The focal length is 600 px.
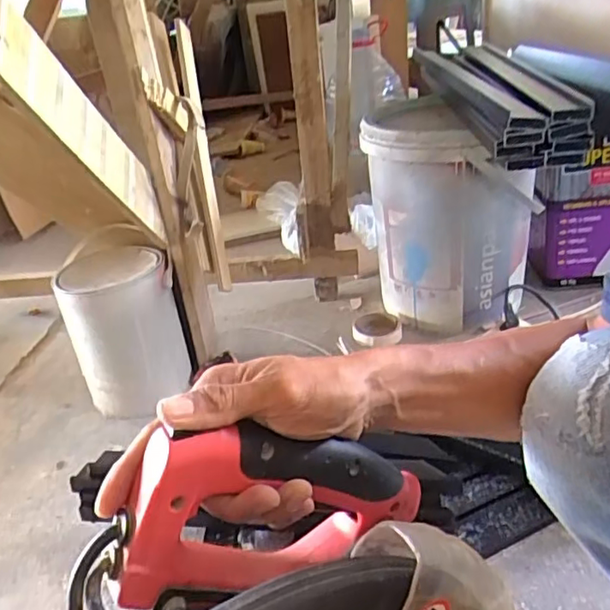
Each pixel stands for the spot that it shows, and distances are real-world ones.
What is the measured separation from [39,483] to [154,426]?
0.65 metres

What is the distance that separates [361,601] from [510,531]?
48.5 centimetres

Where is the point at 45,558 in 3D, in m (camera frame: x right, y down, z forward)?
(-0.320, 0.313, 0.739)

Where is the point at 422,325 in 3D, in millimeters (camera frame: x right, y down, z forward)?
(212, 38, 1075)

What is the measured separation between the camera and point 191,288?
3.238 ft

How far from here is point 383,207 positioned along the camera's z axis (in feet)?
3.34

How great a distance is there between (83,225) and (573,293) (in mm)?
890

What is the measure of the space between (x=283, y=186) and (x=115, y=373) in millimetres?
782

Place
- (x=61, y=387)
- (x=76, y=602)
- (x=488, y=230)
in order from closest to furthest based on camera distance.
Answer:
(x=76, y=602) < (x=488, y=230) < (x=61, y=387)

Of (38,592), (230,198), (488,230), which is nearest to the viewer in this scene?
(38,592)

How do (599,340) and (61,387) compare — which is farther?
(61,387)

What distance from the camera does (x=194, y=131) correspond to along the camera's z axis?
0.84 meters

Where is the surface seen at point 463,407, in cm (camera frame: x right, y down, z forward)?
(10.7, 6.9, 40.4)

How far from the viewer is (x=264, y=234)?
1540 mm

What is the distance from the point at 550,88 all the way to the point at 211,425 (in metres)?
0.89

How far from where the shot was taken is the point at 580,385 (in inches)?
13.24

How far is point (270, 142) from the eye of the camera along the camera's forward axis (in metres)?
2.27

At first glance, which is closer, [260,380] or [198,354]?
[260,380]

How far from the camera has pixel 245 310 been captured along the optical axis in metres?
1.24

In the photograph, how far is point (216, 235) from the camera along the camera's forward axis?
0.92 metres

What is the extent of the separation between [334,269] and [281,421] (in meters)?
0.85

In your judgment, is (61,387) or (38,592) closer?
(38,592)

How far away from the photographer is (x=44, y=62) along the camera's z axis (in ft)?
2.04
